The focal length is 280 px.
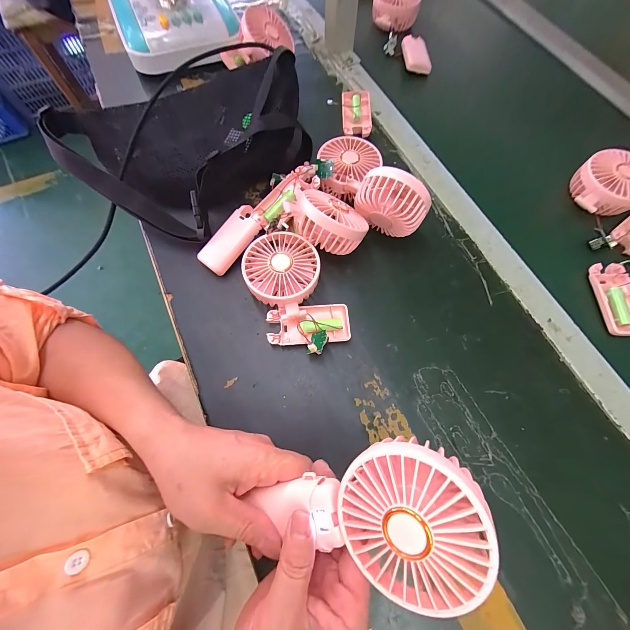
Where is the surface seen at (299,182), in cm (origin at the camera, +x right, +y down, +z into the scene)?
(-2.0, -17.3, 36.3)

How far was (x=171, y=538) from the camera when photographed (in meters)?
0.232

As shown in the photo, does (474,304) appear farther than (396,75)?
No

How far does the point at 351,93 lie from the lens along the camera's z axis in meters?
0.441

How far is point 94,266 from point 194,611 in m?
1.266

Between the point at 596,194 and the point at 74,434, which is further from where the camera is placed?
the point at 596,194

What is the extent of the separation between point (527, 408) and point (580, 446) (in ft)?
0.188

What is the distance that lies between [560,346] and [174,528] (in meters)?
0.442

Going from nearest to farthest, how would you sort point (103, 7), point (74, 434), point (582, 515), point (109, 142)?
point (74, 434), point (582, 515), point (109, 142), point (103, 7)

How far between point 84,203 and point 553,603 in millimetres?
1942

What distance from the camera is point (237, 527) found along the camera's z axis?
7.88 inches

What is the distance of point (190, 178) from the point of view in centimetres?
35.2

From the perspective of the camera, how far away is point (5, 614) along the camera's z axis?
0.153 m

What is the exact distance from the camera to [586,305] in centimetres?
37.2

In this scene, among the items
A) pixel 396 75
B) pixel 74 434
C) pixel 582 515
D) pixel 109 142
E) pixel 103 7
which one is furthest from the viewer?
pixel 103 7

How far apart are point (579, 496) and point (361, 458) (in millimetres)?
268

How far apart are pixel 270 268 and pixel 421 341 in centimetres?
19.7

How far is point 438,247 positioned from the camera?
1.226 feet

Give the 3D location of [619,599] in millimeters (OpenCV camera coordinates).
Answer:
(273, 255, 250)

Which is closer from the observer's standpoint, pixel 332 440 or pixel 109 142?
pixel 332 440

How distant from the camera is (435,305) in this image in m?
0.348

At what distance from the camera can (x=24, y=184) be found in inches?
50.80

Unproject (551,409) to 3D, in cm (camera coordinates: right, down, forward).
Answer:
(25.9, 10.3, 30.5)
